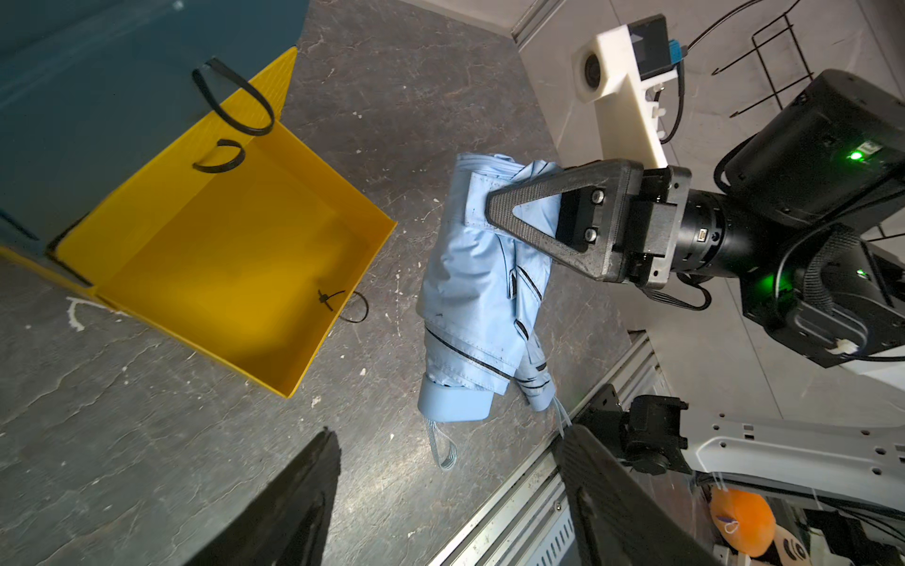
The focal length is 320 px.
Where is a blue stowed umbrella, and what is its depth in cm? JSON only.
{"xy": [488, 274], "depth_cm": 18.8}
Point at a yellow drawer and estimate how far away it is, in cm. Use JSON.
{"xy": [215, 254], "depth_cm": 29.1}
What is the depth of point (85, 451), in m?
0.220
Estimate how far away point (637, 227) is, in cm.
18.0
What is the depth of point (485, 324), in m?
0.188
